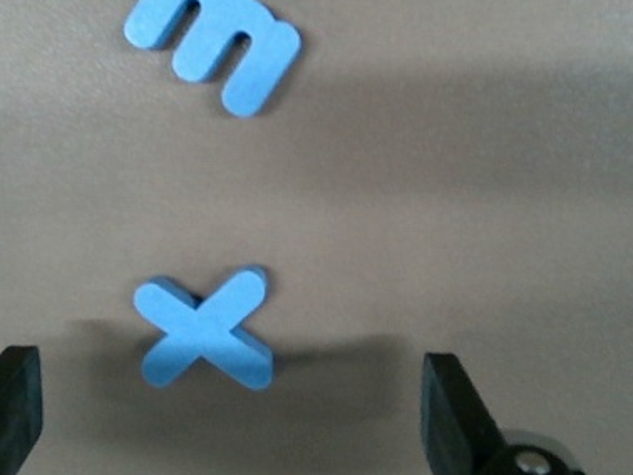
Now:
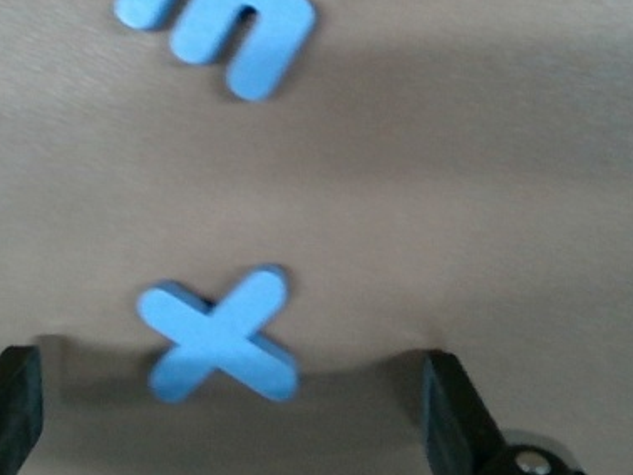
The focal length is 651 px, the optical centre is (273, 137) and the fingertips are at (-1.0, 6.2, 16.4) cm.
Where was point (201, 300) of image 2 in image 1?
[190, 295]
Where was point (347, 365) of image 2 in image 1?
[321, 358]
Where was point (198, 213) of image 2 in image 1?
[191, 216]
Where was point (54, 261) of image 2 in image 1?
[59, 254]
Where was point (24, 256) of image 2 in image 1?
[32, 249]
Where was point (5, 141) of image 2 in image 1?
[20, 143]
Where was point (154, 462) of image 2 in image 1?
[142, 441]
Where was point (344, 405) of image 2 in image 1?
[316, 394]
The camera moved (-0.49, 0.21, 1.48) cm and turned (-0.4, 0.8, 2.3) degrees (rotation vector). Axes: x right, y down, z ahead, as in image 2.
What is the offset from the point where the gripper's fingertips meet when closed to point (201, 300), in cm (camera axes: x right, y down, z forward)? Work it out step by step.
Match in image 1: (190, 295)
Lens distortion: small
With the camera's turn undone = (190, 295) rotated by (0.4, -0.8, -2.3) degrees = (187, 294)
Shift in x = 187 − 201 = -14 px
Pixels from centre = 187 − 273 = -86 px
Depth = (focal length × move right − pixels from centre × move ahead) / shift = (651 × (-0.49) − (-86) × 1.48) / (-14) = (-318.99 − (-127.28)) / (-14) = -191.71 / (-14) = 13.7 cm
Right of the camera = (x − centre x) × depth / focal length = (201 − 273) × 13.7 / 651 = -1.5 cm
Down from the camera = (y − centre y) × depth / focal length = (300 − 137) × 13.7 / 651 = 3.4 cm
From the fingertips = (right, down, depth) − fingertips = (-1.5, 3.4, 13.7) − (-1.0, 6.2, 16.4) = (-0.5, -2.8, -2.7) cm
Between the fingers? no
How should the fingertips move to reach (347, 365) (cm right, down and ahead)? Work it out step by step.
Match in image 1: (321, 358)
Lens distortion: small
With the camera's turn undone = (321, 358) rotated by (0.4, -0.8, -2.3) degrees = (320, 351)
Shift in x = 320 − 347 = -27 px
Pixels from centre = 320 − 273 = 47 px
Depth = (focal length × move right − pixels from centre × move ahead) / shift = (651 × (-0.49) − 47 × 1.48) / (-27) = (-318.99 − 69.56) / (-27) = -388.55 / (-27) = 14.4 cm
Right of the camera = (x − centre x) × depth / focal length = (347 − 273) × 14.4 / 651 = 1.6 cm
Down from the camera = (y − centre y) × depth / focal length = (365 − 137) × 14.4 / 651 = 5.0 cm
From the fingertips = (right, down, depth) − fingertips = (1.6, 5.0, 14.4) − (-1.0, 6.2, 16.4) = (2.6, -1.2, -2.0) cm
Between the fingers? maybe
